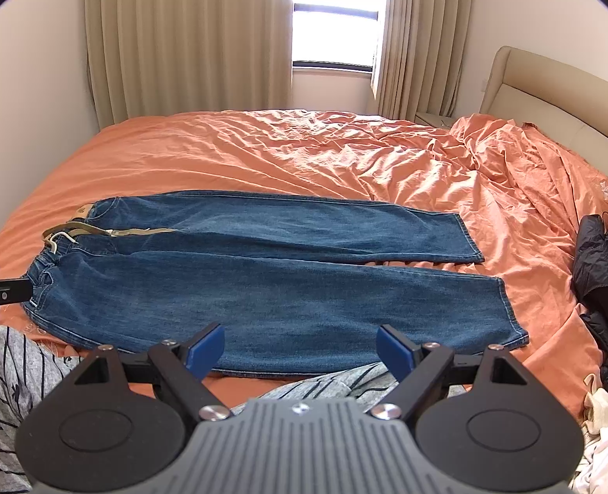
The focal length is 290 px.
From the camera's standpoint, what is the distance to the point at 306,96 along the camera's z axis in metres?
1.78

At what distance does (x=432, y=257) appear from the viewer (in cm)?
53.1

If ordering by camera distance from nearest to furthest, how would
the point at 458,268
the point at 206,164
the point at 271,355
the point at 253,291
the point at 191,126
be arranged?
the point at 271,355 < the point at 253,291 < the point at 458,268 < the point at 206,164 < the point at 191,126

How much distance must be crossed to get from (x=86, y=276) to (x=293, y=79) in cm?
176.5

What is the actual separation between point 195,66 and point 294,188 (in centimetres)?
140.9

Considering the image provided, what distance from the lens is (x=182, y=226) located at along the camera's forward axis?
1.885 feet

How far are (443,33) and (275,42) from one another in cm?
116.1

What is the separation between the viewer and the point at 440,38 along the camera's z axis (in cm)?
145.1

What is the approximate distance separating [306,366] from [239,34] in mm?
1819

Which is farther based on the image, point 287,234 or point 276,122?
point 276,122

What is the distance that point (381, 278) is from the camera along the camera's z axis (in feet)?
1.52

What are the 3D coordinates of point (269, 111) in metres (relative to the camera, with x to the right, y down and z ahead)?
(-0.155, -0.608, 1.198)

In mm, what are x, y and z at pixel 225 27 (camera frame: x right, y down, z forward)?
(-469, -1320, 1326)

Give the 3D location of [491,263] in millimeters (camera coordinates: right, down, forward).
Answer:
(409, 32, 539)

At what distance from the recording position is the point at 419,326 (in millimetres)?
414

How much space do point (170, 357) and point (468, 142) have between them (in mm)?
1308

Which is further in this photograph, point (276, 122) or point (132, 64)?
point (132, 64)

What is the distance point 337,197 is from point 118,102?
1.79 meters

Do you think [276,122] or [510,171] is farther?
[276,122]

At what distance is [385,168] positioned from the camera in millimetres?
838

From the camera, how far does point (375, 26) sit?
1591 millimetres

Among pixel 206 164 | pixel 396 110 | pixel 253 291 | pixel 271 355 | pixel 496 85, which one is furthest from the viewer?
pixel 396 110

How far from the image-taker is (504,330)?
15.62 inches
